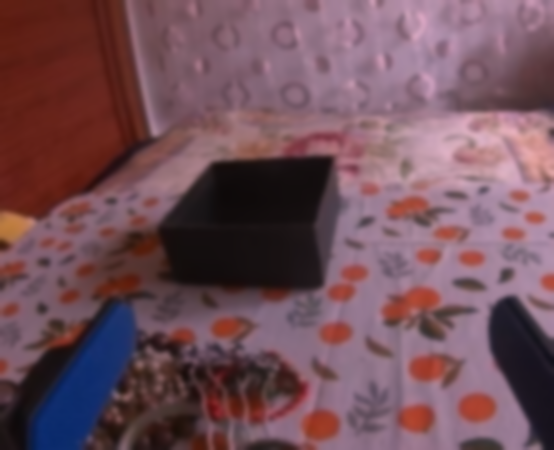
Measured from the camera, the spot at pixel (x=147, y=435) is 221 mm away.
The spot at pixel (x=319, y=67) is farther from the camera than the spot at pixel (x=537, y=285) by 1843 mm.
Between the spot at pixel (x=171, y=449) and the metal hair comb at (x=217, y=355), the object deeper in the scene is the metal hair comb at (x=217, y=355).
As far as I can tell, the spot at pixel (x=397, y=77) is 2052 mm from the camera.
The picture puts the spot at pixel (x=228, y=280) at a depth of 345 mm.
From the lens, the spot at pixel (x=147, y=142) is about 1493 mm away.
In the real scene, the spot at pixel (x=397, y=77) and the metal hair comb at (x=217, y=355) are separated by 2076 mm, point to point.
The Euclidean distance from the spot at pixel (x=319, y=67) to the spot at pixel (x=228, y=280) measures 1989 mm.
